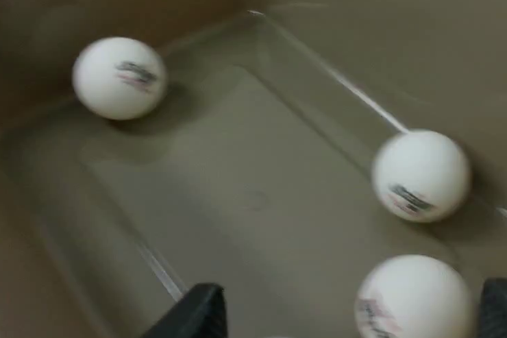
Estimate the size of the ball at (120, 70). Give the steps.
Physical size ≈ 3.9 cm
Edges: (120, 38), (120, 119)
Apparent size = 119 - 38 = 81 px
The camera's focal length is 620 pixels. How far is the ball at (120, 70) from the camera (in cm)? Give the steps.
Distance = focal length * physical size / apparent size = 620 * 3.9 / 81 = 29.9 cm
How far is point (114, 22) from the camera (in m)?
0.33
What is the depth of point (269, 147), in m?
0.31
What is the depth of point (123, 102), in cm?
30.2
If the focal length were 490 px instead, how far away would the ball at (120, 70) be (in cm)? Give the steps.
Distance = focal length * physical size / apparent size = 490 * 3.9 / 81 = 23.6 cm
